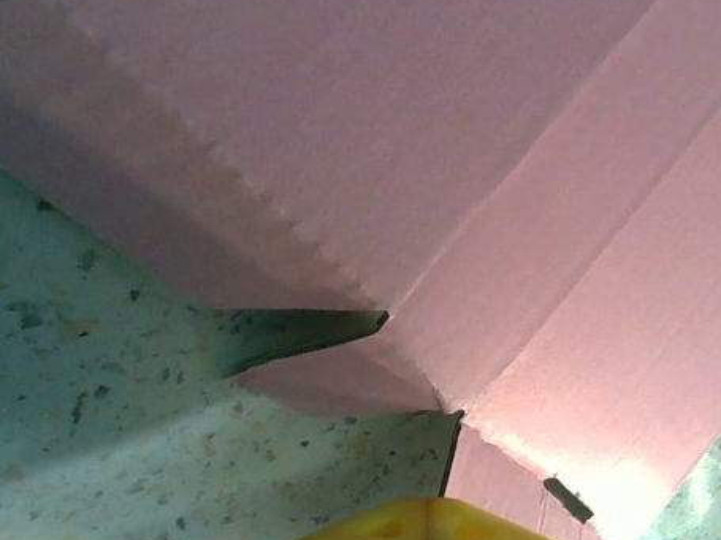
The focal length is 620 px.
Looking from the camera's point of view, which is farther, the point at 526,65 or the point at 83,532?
the point at 83,532

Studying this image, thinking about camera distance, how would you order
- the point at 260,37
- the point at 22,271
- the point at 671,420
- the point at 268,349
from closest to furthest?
the point at 260,37
the point at 22,271
the point at 268,349
the point at 671,420

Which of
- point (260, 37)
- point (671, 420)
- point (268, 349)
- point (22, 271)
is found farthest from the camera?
point (671, 420)

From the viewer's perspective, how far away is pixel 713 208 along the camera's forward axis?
0.117 m

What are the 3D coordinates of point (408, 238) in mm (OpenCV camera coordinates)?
(6, -4, 78)

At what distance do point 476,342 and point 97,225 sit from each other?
5.5cm

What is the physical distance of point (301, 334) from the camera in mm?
110

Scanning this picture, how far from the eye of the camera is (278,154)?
0.225ft

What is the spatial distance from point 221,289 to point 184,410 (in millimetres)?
32

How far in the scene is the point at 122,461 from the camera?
0.335 feet

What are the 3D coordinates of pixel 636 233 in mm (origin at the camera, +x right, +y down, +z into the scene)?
(48, -6, 105)

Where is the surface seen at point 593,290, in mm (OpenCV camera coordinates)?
(40, 4, 104)

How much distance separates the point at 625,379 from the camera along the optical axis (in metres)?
0.125

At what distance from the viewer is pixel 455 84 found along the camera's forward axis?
0.075 metres

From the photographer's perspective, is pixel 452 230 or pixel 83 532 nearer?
pixel 452 230

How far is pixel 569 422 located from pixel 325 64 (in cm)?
8.7

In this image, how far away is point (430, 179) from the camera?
77 millimetres

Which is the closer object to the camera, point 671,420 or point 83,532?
point 83,532

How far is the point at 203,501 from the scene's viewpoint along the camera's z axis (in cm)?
11.3

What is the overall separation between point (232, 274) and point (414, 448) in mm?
74

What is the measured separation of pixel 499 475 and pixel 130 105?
8.6 centimetres

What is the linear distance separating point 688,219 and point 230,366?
0.089 metres

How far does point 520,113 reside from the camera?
8.0cm
